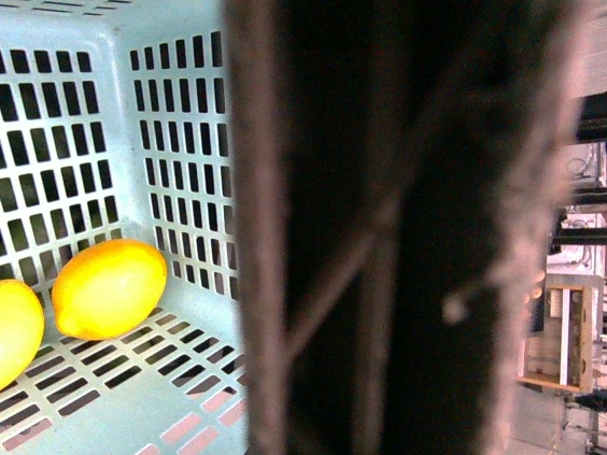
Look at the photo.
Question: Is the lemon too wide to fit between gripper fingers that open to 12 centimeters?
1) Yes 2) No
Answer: 2)

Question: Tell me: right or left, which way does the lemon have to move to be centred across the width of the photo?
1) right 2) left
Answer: 1)

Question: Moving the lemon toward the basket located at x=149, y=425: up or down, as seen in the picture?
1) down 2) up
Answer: 1)

